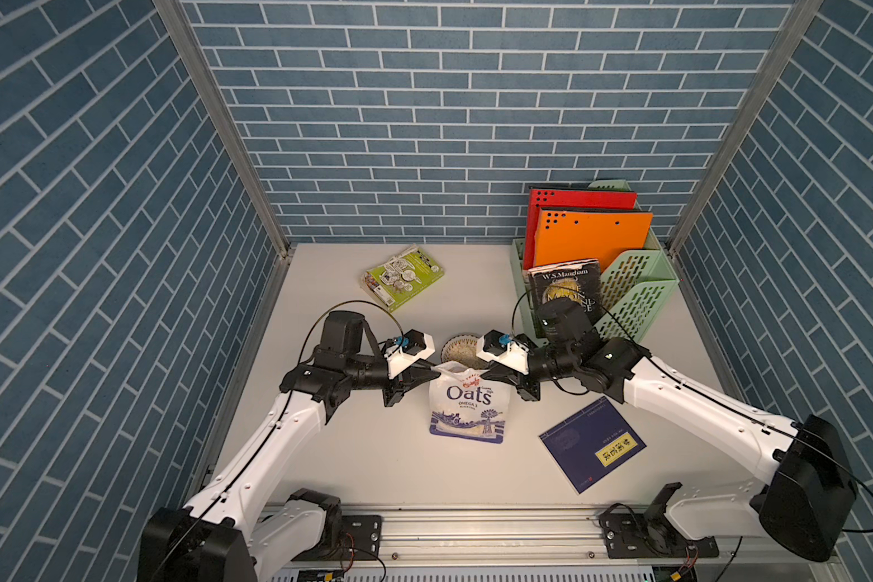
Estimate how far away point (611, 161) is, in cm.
104.8
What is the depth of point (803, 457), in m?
0.469
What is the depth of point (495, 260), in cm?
119.8
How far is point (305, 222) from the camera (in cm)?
121.0
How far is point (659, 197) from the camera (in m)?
1.135
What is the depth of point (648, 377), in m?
0.542
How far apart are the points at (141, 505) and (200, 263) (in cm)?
45.6
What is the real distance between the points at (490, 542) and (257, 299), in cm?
85.0
